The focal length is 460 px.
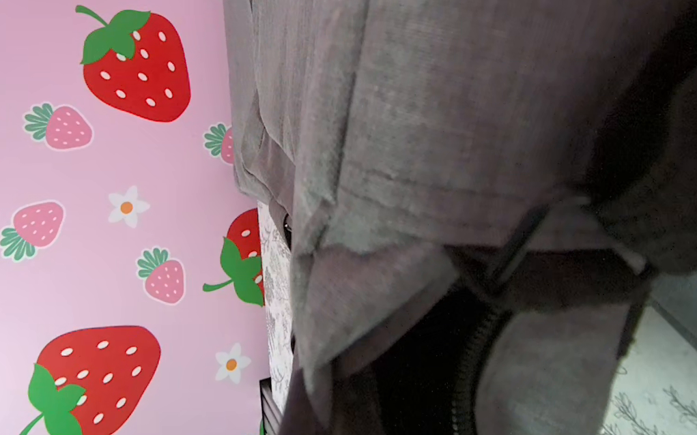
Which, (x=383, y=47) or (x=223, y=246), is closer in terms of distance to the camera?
(x=383, y=47)

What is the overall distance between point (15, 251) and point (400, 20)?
2.686 ft

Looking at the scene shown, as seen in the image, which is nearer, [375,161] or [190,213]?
[375,161]

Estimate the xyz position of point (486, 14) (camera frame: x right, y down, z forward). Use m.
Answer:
(0.020, -0.028, 0.066)

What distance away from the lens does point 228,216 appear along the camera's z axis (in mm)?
829

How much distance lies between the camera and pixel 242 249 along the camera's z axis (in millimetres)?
845

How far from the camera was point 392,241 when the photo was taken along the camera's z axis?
3.17 inches

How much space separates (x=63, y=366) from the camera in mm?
742

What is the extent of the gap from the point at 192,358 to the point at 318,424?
808 mm

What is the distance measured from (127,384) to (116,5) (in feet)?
1.928

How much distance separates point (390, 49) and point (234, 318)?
829 mm

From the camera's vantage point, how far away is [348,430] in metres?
0.083

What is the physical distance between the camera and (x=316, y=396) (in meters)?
0.085

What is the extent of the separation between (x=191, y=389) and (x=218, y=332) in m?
0.095

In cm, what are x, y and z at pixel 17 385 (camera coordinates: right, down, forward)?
(-50.3, 23.2, 71.9)

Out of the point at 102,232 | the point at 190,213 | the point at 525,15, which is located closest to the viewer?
the point at 525,15

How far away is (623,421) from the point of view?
0.209 m

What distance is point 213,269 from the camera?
826mm

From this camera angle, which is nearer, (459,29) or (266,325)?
(459,29)

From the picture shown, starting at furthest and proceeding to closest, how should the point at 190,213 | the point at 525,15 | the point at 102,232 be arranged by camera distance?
the point at 190,213, the point at 102,232, the point at 525,15

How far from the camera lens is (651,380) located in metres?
0.194

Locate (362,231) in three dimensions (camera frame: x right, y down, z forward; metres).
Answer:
(0.002, 0.002, 0.082)
